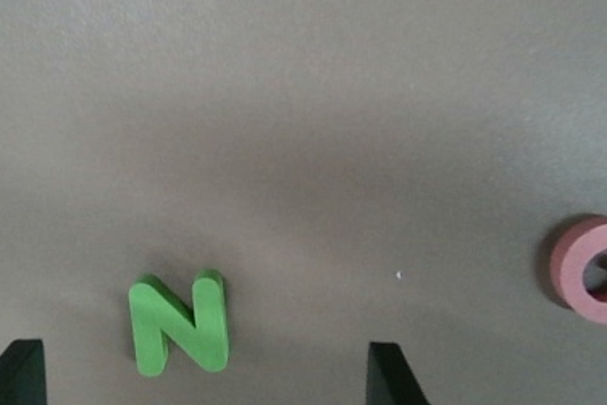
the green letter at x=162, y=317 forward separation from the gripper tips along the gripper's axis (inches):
1.4
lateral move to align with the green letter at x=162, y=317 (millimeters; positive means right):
-16
